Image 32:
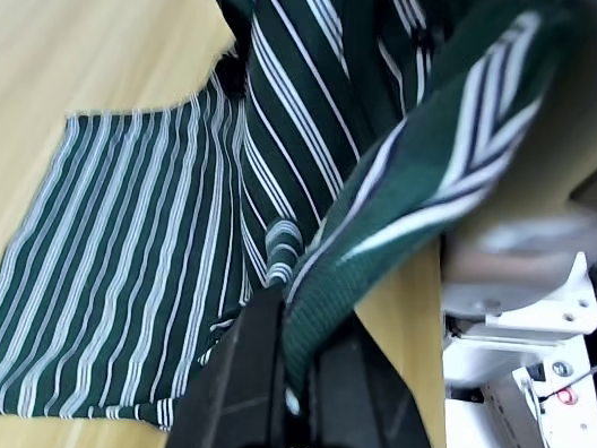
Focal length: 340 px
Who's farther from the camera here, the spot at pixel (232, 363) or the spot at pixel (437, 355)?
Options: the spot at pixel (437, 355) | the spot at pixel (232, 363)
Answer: the spot at pixel (437, 355)
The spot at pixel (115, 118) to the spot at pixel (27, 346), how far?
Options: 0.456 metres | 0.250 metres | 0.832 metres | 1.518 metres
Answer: 0.250 metres
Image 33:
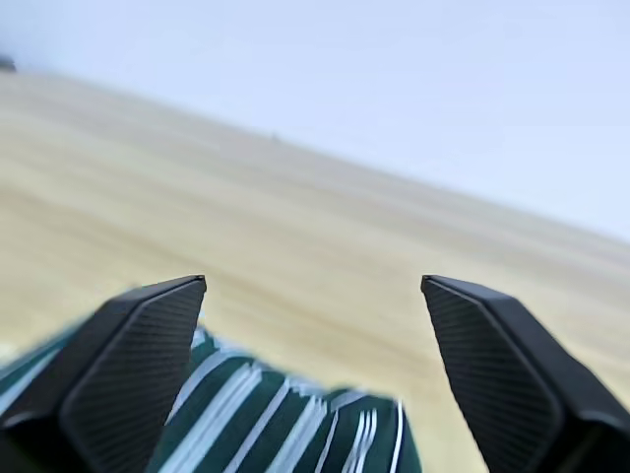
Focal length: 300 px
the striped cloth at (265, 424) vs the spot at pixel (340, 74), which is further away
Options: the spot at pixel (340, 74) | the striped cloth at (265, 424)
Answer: the spot at pixel (340, 74)
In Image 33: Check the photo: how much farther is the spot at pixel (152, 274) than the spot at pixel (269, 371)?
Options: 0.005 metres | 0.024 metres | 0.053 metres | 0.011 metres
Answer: 0.053 metres
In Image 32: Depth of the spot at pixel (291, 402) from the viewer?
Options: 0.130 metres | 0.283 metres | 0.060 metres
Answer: 0.060 metres
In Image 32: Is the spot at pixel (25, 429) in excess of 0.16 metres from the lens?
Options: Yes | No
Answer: Yes
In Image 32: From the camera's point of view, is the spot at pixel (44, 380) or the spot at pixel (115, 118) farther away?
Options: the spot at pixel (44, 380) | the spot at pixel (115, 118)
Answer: the spot at pixel (115, 118)
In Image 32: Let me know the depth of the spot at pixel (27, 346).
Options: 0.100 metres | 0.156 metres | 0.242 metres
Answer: 0.242 metres
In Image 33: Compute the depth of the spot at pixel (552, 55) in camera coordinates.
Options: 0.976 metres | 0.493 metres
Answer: 0.493 metres
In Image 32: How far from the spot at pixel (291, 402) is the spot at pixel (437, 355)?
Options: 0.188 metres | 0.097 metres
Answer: 0.188 metres
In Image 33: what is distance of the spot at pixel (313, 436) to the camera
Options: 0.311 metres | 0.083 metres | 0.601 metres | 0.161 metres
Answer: 0.161 metres
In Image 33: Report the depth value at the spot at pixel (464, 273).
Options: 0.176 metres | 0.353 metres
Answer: 0.353 metres
